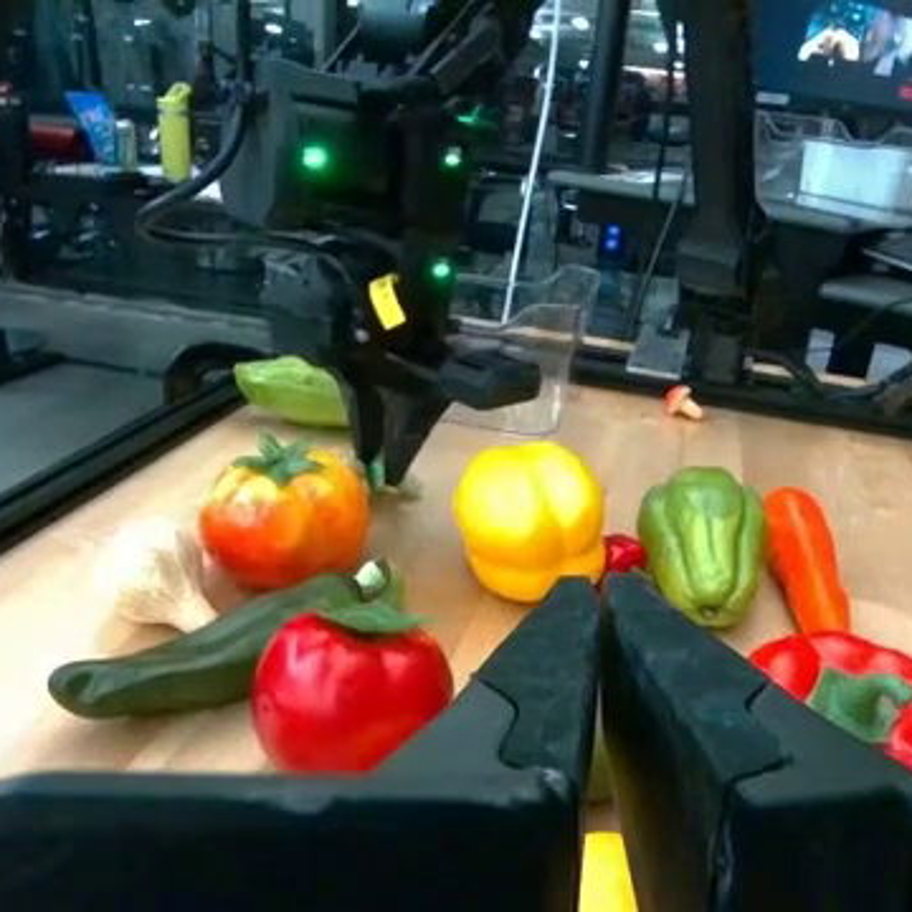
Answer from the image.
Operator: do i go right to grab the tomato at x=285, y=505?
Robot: no
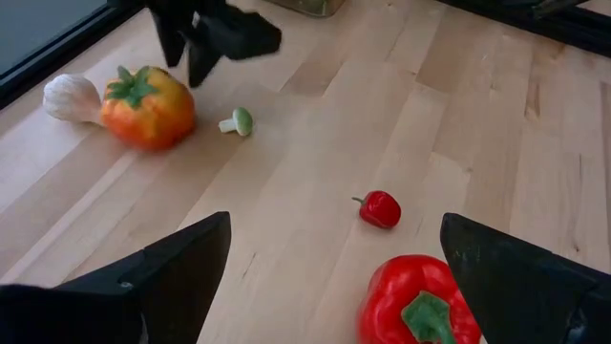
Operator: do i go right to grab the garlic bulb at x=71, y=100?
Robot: no
